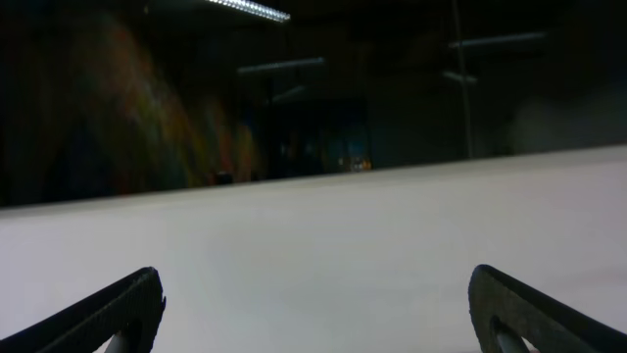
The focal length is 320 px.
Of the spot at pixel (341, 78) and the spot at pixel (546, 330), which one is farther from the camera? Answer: the spot at pixel (341, 78)
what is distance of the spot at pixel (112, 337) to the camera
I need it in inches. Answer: 3.0 inches
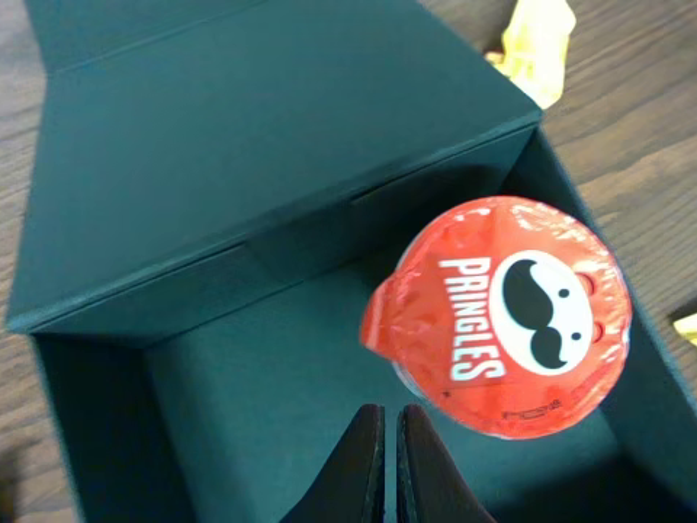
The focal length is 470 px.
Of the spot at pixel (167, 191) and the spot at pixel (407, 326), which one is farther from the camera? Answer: the spot at pixel (167, 191)
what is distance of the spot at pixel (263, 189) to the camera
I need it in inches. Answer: 6.8 inches
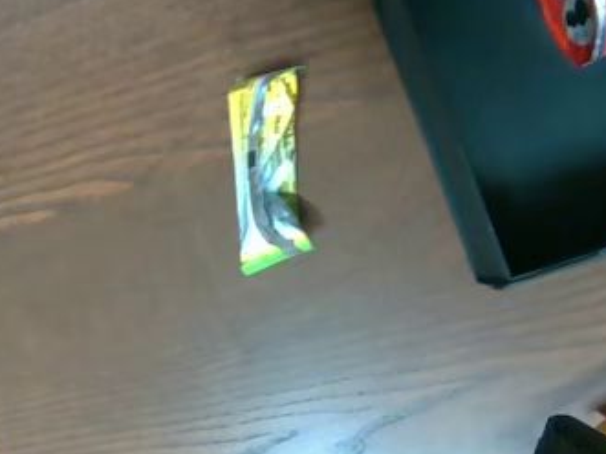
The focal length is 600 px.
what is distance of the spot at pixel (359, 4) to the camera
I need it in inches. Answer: 14.9 inches
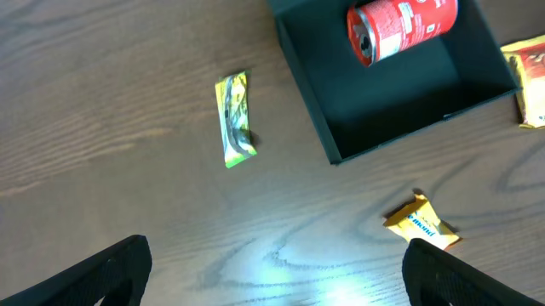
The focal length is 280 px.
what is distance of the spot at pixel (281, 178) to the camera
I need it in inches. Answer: 14.8 inches
